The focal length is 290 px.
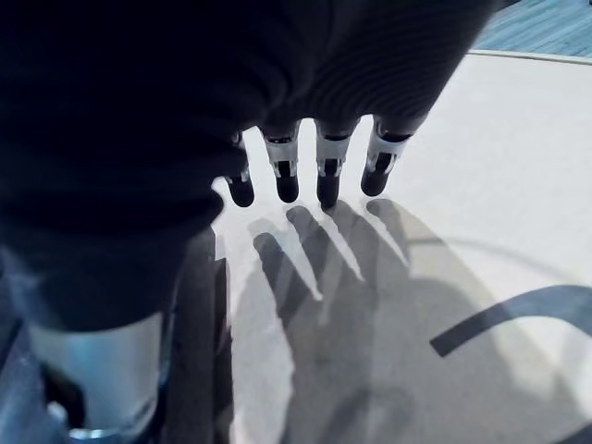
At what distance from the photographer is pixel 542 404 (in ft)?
0.31

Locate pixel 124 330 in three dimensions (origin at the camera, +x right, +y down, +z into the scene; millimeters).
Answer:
(-38, 22, 70)

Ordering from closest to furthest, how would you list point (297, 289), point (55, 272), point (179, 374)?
point (55, 272), point (179, 374), point (297, 289)

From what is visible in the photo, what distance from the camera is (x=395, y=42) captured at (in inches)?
2.48

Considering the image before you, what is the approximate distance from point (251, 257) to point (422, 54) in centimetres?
12.9

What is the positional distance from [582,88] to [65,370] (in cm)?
28.1

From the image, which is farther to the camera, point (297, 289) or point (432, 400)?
point (297, 289)

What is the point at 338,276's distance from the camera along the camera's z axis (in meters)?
0.15

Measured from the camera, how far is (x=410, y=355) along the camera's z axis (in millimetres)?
114

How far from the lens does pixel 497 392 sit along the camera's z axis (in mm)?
99

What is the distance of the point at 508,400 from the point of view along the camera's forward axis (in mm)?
97

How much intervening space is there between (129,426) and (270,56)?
0.330ft

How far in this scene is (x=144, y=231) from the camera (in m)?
0.06

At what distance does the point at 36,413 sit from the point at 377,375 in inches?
4.84

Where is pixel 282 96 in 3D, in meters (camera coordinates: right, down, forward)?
(0.000, -0.033, 0.069)

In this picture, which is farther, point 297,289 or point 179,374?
point 297,289

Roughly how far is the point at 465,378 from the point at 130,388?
0.11 metres

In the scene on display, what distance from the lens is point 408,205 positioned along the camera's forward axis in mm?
159

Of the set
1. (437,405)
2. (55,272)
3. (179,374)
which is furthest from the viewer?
(179,374)

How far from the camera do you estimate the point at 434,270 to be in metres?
0.13

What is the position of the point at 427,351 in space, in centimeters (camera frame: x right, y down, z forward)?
(5.6, 4.4, 11.4)

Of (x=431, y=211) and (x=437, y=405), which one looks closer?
(x=437, y=405)

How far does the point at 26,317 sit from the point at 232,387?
3.43 inches
